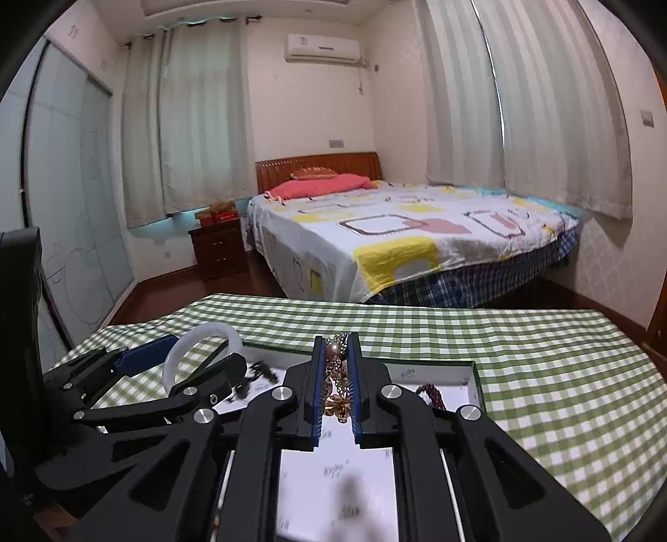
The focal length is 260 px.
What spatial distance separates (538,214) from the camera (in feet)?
3.19

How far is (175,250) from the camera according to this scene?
2154 mm

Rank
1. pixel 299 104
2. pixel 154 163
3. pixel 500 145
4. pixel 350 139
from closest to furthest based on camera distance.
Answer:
1. pixel 500 145
2. pixel 154 163
3. pixel 299 104
4. pixel 350 139

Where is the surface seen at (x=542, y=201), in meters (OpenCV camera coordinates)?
(1.235, -0.467, 1.106)

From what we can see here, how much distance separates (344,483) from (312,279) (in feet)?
2.05

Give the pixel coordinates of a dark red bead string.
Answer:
[430, 394]

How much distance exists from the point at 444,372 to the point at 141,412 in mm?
281

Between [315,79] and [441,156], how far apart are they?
1655mm

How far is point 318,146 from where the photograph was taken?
2.46 metres

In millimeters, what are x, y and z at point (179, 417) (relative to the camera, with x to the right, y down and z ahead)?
(-63, 55, 76)

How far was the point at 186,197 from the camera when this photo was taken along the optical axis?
195.2 cm

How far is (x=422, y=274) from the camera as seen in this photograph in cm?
57.2

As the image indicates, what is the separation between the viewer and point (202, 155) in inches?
75.28

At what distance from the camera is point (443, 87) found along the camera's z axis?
1.45m

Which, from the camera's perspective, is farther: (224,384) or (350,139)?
(350,139)

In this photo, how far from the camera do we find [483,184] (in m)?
1.49

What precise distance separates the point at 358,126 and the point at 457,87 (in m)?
1.41
